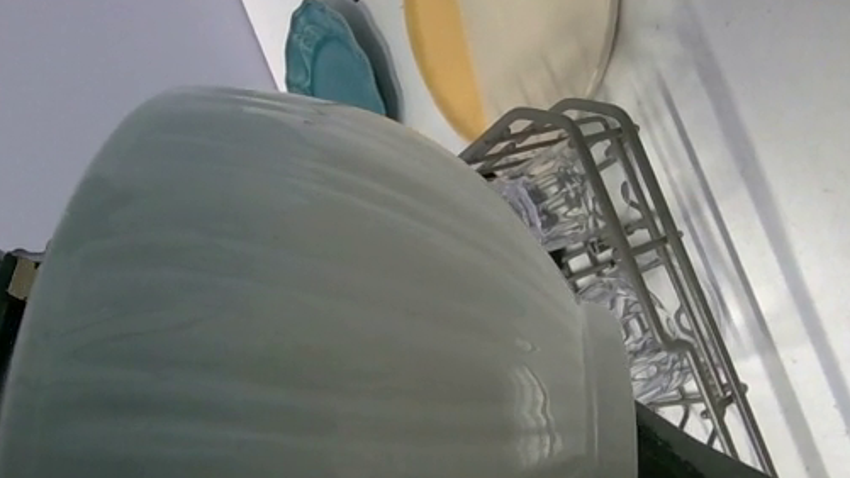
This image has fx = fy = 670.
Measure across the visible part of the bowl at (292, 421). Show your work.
Actual size ≈ 7.5 cm
Opposite edges: (2, 405), (633, 405)
Size in pixels = 633 - 2 = 631 px
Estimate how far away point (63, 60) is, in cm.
68.8
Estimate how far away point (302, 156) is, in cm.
7.9
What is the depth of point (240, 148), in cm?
7.7
